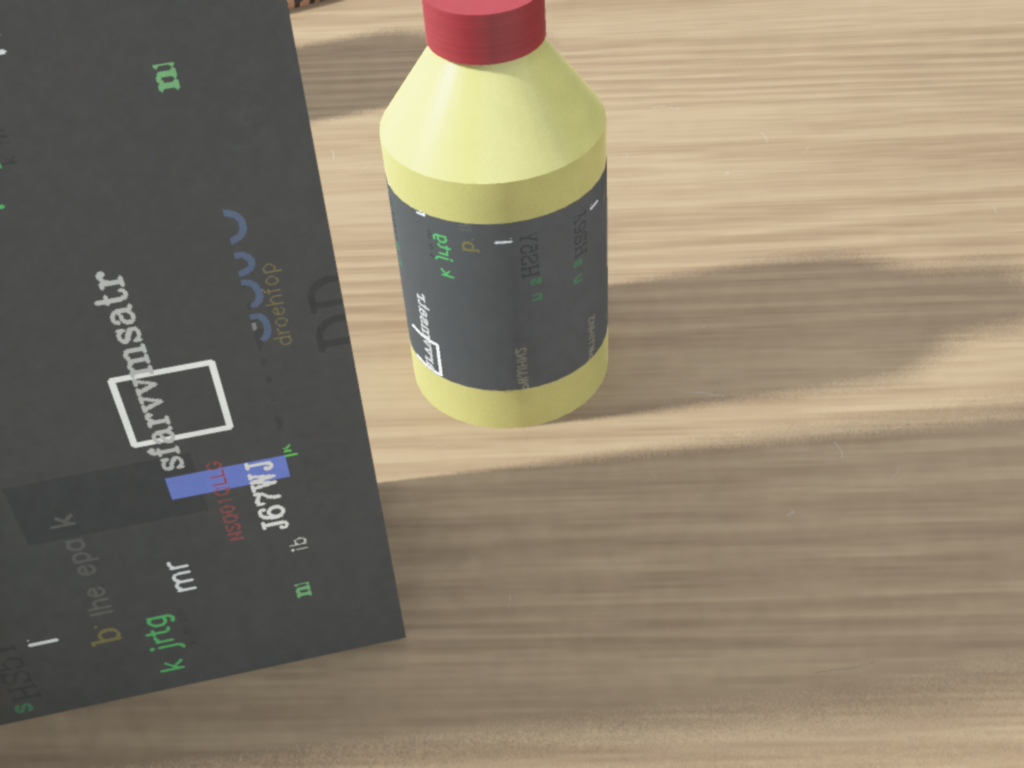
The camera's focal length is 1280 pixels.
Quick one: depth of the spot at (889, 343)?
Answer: 0.389m.
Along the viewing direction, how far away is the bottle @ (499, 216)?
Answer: 0.320m.
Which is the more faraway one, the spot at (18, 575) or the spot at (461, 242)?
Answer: The spot at (461, 242).
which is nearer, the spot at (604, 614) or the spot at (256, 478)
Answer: The spot at (256, 478).
